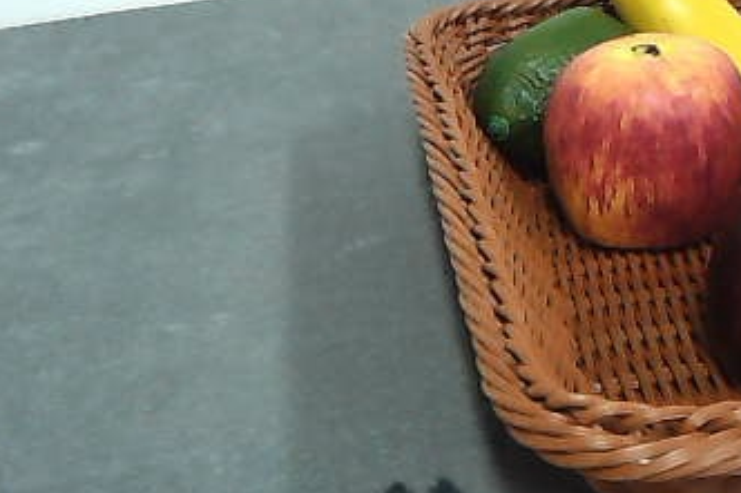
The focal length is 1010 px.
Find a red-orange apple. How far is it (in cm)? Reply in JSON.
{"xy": [646, 117], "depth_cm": 32.1}
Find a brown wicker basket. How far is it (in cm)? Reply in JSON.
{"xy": [601, 378], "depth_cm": 30.5}
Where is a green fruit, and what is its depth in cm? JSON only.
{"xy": [523, 68], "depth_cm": 38.7}
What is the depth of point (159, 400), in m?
0.336
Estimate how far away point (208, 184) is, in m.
0.465
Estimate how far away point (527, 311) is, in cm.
26.3
